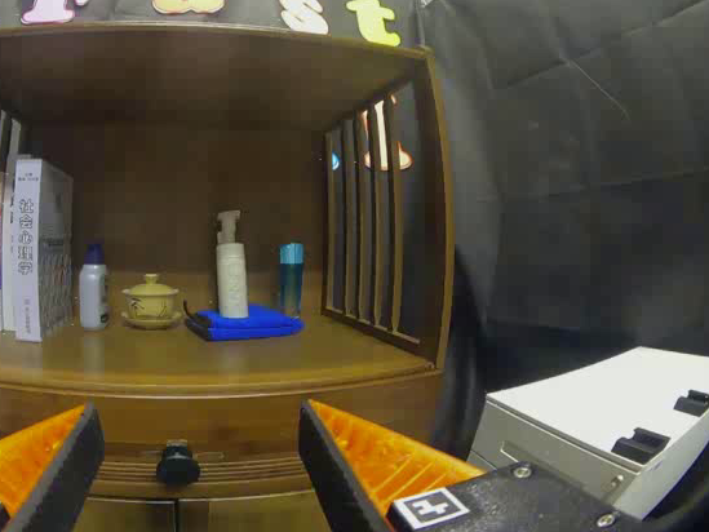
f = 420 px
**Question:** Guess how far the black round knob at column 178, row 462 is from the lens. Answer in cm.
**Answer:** 28.1

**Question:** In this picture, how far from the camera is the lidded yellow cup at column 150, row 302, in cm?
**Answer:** 51.1

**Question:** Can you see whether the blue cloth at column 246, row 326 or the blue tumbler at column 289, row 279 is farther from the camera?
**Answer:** blue tumbler

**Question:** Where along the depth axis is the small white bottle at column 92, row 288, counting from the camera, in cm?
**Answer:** 46.5

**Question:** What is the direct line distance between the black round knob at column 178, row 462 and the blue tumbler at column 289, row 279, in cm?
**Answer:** 38.2

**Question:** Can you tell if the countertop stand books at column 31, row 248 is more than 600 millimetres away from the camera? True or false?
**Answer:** false

